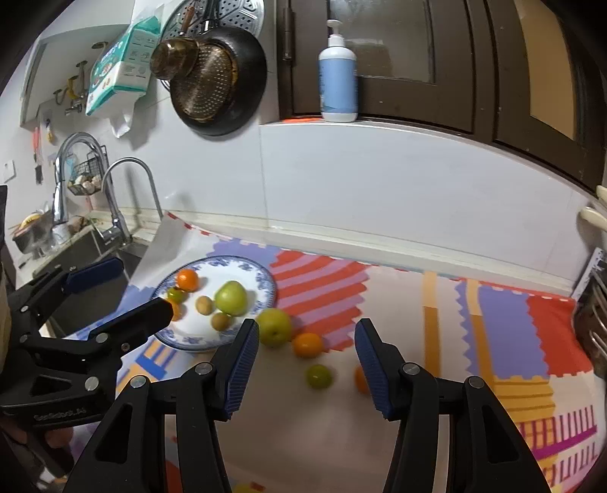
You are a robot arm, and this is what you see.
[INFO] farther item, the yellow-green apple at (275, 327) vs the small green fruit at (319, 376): yellow-green apple
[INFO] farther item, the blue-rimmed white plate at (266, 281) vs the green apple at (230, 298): blue-rimmed white plate
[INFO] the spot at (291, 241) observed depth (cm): 44.5
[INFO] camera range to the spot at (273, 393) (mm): 230
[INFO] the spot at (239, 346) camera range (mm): 92
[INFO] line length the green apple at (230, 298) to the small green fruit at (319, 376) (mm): 157
